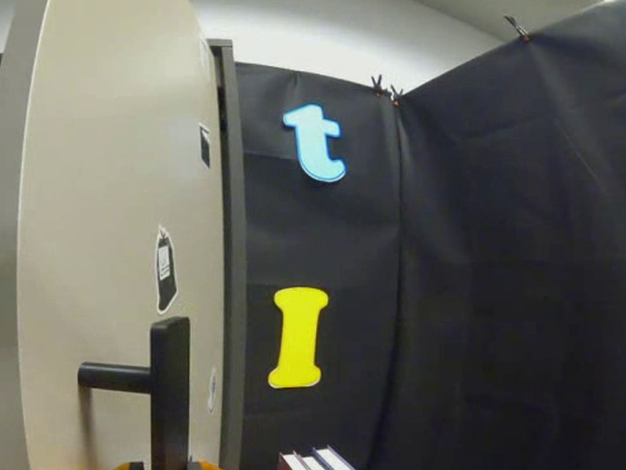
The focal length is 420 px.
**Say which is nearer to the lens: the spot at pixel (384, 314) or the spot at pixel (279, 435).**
The spot at pixel (279, 435).

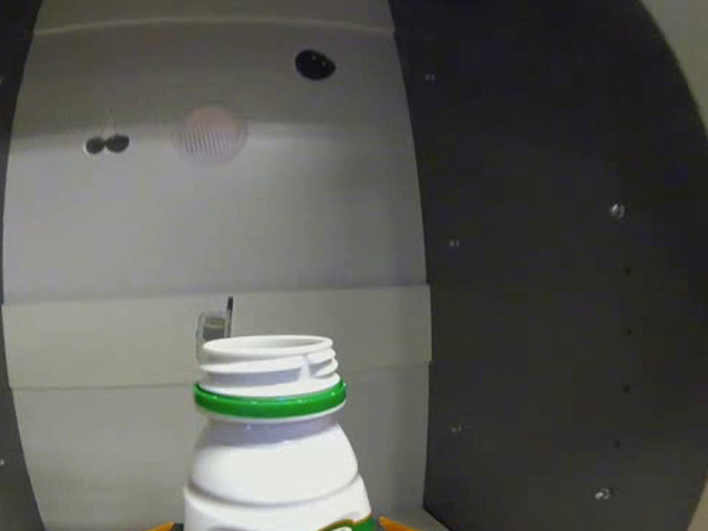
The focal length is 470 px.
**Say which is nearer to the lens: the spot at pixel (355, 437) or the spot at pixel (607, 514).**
The spot at pixel (607, 514).

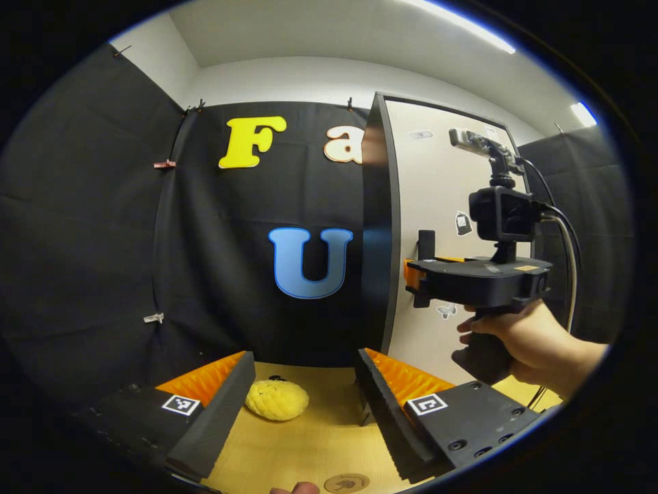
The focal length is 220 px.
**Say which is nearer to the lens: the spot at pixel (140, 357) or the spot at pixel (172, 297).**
The spot at pixel (140, 357).

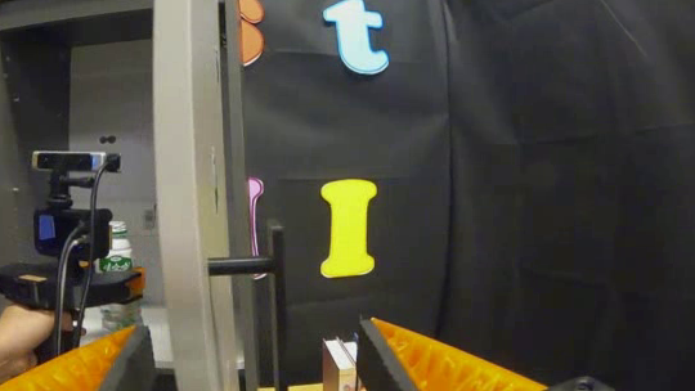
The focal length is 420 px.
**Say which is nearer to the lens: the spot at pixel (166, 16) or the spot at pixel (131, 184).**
The spot at pixel (166, 16).

